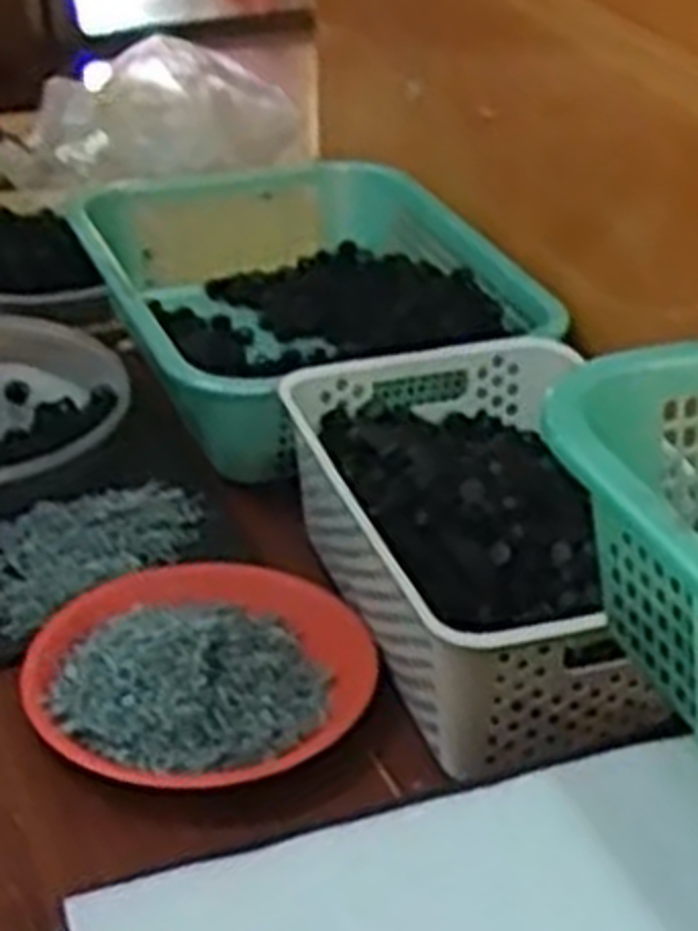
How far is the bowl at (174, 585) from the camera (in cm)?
89.1
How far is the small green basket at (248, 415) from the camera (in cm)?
123.5
